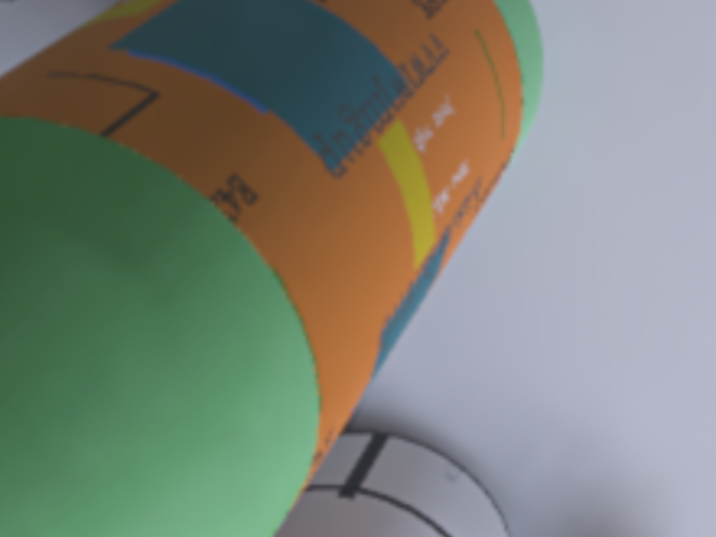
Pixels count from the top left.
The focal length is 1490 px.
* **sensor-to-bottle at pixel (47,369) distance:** 0.140 m
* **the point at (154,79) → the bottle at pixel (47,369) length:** 0.046 m
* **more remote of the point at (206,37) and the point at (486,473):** the point at (486,473)
